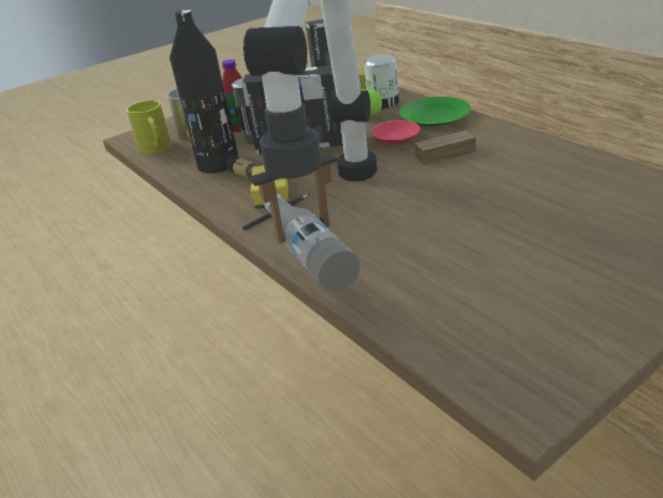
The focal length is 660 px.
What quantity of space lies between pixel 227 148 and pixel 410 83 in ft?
2.571

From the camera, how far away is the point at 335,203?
1.175 m

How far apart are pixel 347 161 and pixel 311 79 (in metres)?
0.198

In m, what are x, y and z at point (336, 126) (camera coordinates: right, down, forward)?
(0.010, -0.253, 1.355)

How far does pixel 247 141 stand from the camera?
4.718 ft

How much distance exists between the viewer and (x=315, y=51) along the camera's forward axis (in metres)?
1.591

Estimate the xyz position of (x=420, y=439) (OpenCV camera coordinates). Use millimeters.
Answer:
(255, 544, 1880)

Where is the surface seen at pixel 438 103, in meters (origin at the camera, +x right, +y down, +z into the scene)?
(0.244, -0.334, 1.488)

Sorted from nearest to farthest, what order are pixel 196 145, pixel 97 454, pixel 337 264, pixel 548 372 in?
pixel 548 372
pixel 337 264
pixel 196 145
pixel 97 454

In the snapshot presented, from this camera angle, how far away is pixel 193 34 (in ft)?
3.973

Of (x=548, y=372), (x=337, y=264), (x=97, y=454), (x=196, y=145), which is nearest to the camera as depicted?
(x=548, y=372)

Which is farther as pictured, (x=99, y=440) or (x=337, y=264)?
(x=99, y=440)

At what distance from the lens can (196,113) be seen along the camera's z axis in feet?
4.163

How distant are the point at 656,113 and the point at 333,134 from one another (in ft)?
2.186

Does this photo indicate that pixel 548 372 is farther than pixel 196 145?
No

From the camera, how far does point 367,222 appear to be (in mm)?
1108

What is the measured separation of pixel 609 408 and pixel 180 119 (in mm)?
1085

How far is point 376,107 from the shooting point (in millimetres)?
1457

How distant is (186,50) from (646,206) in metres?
0.849

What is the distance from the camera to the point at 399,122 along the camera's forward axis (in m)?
1.399

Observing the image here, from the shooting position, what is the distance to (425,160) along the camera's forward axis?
1.257 meters

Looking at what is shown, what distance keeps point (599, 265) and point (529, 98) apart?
0.756 m
